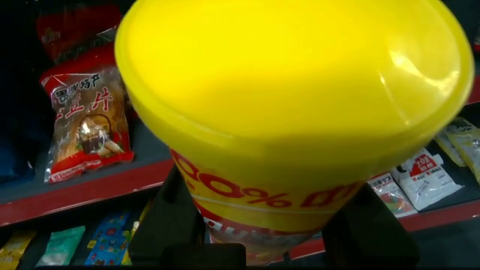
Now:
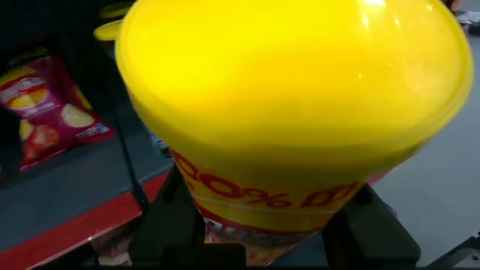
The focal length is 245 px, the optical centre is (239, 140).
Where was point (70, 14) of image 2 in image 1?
out of view
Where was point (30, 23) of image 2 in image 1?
out of view
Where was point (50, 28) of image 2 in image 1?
out of view
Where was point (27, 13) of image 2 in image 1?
out of view
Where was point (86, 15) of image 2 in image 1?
out of view
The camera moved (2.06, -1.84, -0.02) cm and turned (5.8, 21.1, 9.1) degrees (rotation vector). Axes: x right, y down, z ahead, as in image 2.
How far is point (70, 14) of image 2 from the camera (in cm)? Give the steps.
Same point in image 1: out of view, so can't triangulate
Depth ~ 48.7 cm
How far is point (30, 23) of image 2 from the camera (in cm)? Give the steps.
Same point in image 1: out of view, so can't triangulate
Depth ~ 46.4 cm
